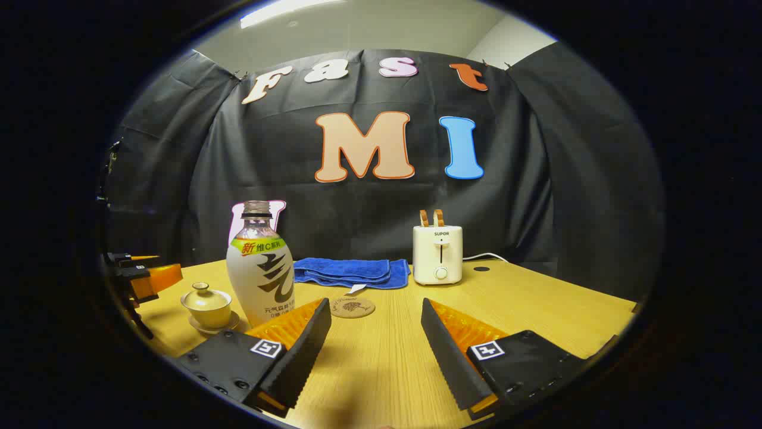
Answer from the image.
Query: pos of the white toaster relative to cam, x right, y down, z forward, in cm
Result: [13.4, 9.3, 44.4]
